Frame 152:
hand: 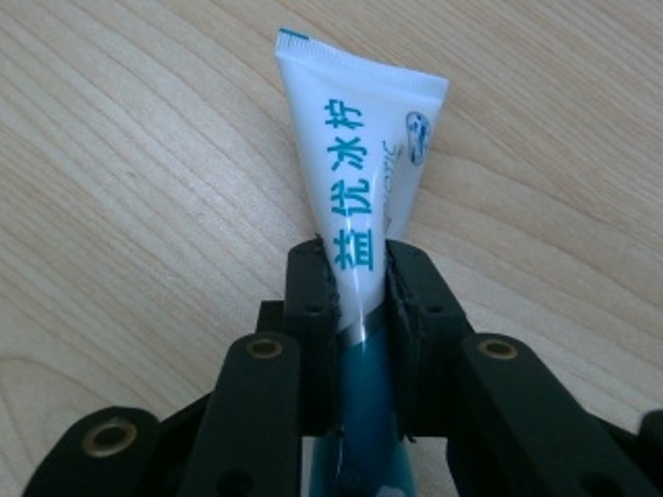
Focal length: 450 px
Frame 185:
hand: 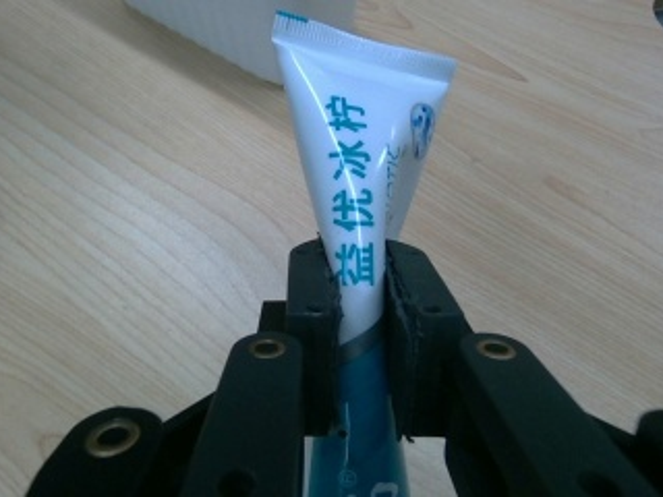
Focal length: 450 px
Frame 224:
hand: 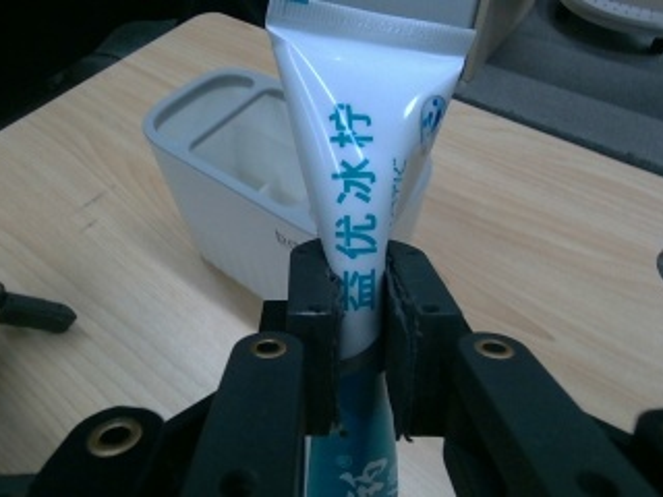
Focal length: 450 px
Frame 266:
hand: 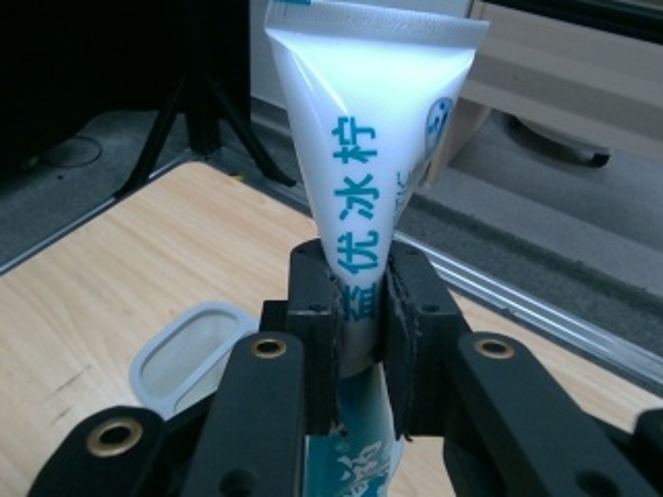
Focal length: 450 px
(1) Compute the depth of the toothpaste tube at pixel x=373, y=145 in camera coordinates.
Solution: 8.4 cm
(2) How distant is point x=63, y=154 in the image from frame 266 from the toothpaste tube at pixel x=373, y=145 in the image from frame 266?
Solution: 180.5 cm
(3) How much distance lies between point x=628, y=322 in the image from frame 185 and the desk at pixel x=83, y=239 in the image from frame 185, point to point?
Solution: 24.9 cm
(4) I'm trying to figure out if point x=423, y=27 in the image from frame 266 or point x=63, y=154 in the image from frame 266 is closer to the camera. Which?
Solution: Point x=423, y=27 in the image from frame 266
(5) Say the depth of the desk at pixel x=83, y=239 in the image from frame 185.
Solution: 20.8 cm
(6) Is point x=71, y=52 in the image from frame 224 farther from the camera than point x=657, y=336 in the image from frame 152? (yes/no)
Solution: Yes
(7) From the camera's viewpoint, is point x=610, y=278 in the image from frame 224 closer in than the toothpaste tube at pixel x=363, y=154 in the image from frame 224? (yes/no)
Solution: No
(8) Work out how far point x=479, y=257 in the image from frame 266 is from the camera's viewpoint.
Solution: 133.8 cm
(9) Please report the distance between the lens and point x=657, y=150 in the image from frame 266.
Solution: 113.9 cm
